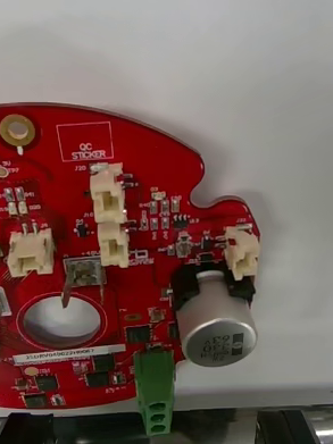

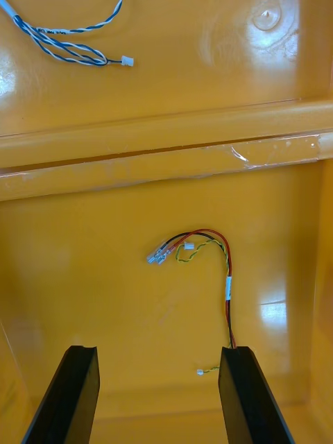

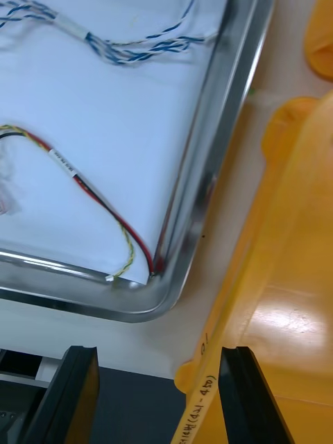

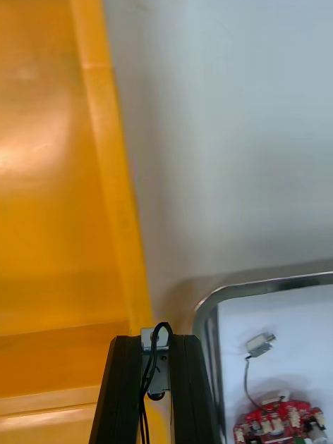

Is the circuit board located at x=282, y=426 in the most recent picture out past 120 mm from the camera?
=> yes
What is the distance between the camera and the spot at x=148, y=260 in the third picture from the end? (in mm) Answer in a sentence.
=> I'd estimate 241 mm.
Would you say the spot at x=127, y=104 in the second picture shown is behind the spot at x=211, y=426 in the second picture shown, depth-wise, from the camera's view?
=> no
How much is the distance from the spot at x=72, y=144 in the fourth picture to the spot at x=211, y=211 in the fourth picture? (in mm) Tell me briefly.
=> About 124 mm.
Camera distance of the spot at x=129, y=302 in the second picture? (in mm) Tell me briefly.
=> Depth: 256 mm.
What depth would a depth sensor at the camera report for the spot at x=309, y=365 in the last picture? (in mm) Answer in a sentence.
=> The depth is 279 mm.
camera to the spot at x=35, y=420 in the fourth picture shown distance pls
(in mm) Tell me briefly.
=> 200 mm.
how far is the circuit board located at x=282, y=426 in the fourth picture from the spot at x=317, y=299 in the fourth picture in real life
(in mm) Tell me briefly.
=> 131 mm
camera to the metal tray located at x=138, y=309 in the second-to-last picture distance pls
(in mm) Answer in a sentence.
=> That's 215 mm.
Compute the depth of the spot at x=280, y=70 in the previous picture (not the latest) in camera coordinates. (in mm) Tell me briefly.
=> Depth: 178 mm.
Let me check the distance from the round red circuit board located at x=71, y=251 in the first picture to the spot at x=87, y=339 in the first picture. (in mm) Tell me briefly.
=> Looks like 30 mm.
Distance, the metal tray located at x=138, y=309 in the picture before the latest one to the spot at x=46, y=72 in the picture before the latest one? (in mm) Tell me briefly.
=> approx 179 mm
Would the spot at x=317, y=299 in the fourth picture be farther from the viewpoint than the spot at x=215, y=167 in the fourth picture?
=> yes
